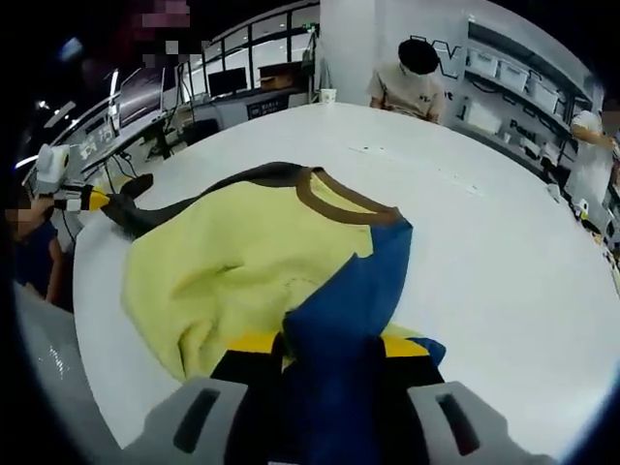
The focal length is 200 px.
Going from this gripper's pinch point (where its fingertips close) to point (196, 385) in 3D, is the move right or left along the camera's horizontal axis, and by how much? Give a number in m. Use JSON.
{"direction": "left", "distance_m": 0.058}

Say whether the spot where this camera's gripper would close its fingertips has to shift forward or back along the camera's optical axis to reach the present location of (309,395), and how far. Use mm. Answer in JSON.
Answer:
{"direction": "back", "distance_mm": 34}

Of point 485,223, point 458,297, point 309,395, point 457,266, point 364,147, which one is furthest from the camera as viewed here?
point 364,147

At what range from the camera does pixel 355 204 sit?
0.775 feet

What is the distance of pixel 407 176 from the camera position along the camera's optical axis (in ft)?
0.986

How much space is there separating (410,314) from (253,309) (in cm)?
12.4

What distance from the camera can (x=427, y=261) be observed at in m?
0.184

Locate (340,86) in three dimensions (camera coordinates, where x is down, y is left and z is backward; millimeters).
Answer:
(-1815, -249, -1874)

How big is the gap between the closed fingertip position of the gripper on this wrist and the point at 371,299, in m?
0.029

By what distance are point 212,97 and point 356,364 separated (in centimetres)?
287.8

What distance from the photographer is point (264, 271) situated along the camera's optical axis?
0.556ft

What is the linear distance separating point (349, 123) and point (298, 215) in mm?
464

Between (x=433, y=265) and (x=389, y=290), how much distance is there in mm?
69

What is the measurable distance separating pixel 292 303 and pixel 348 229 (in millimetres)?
98

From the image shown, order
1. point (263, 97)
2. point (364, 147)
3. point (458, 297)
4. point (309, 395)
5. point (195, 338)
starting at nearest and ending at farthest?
1. point (309, 395)
2. point (195, 338)
3. point (458, 297)
4. point (364, 147)
5. point (263, 97)

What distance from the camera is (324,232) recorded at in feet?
0.668

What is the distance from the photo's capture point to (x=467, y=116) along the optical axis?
4.124ft

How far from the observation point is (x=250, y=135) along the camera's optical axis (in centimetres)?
47.6

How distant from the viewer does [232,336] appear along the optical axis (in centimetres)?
13.2

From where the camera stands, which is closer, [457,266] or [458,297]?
[458,297]

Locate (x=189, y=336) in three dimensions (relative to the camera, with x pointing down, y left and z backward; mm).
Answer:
(73, 100, -123)

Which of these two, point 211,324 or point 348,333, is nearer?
point 348,333

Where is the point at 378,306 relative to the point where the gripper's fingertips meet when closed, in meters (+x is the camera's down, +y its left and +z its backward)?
(-0.011, -0.029, -0.004)

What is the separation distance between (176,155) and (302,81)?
2.192 meters

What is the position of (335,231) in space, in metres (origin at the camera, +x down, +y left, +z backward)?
(-0.011, -0.017, -0.205)

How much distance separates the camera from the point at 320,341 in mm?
109

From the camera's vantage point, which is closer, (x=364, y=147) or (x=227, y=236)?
(x=227, y=236)
